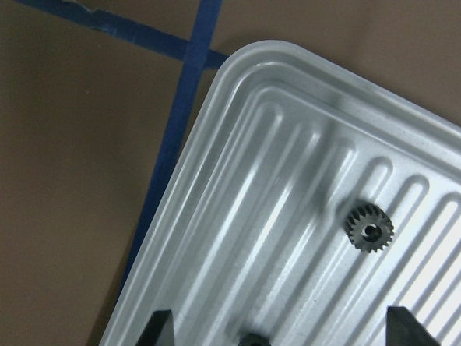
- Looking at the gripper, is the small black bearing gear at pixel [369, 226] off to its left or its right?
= right
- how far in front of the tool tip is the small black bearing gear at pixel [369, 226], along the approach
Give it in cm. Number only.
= 2.0
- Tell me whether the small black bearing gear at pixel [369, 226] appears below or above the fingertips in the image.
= above
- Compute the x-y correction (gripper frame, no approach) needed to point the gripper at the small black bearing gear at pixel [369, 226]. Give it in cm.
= right 4.6, up 3.7
